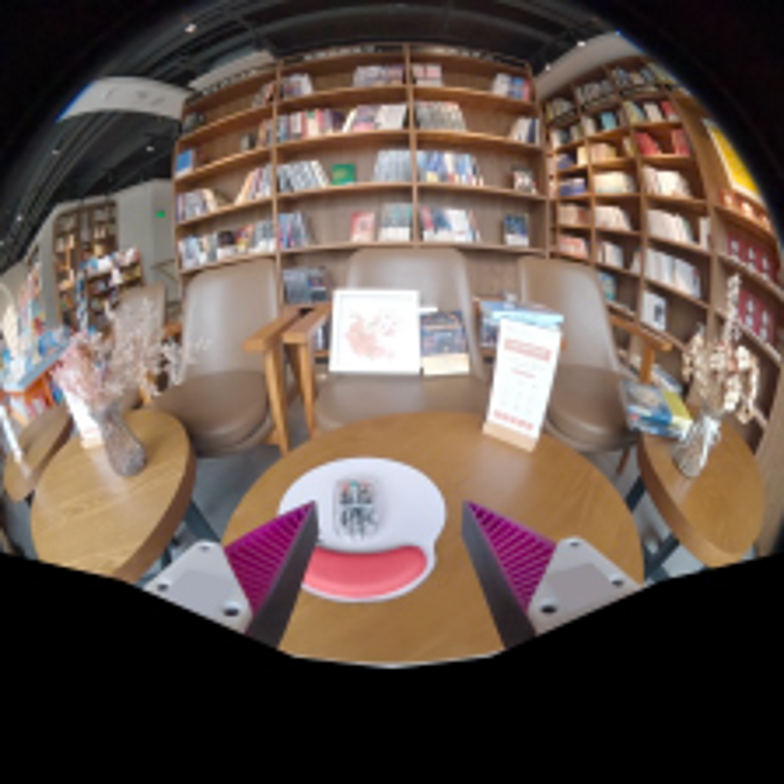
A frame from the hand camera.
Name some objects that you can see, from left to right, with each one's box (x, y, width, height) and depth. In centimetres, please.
brown leather chair: [150, 259, 148, 199]; 90.3 cm
round wooden side table: [224, 413, 420, 249]; 42.0 cm
brown leather chair: [284, 248, 206, 186]; 105.6 cm
white picture frame: [329, 290, 91, 84]; 103.7 cm
book: [332, 164, 25, 22]; 165.1 cm
book: [350, 210, 24, 32]; 190.2 cm
book: [420, 312, 49, 62]; 101.7 cm
white sign stand: [483, 318, 77, 134]; 46.9 cm
book: [504, 214, 24, 34]; 175.3 cm
brown leather chair: [518, 256, 150, 196]; 81.7 cm

